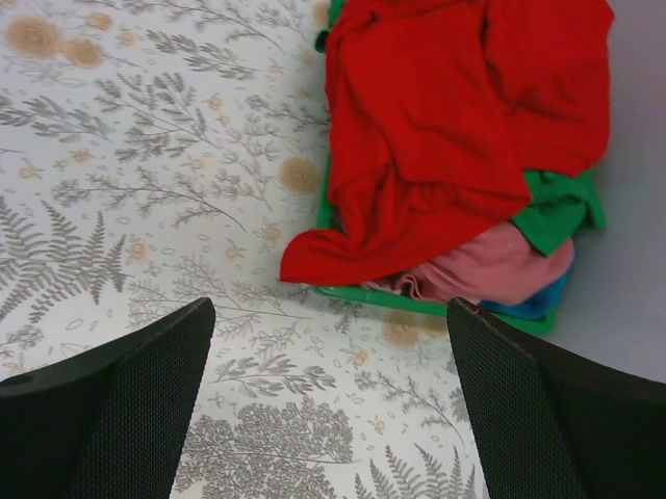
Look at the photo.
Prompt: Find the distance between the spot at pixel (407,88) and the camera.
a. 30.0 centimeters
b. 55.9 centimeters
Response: a

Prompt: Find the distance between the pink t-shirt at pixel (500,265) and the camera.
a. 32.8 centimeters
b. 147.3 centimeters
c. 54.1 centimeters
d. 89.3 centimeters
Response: a

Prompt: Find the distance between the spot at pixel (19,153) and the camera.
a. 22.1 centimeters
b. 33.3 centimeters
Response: b

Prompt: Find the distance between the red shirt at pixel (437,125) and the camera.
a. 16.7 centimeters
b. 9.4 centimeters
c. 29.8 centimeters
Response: c

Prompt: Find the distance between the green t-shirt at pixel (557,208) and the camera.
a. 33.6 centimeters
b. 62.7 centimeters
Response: a

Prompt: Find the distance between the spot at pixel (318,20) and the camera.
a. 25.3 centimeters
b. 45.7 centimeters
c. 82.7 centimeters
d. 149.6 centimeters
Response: b

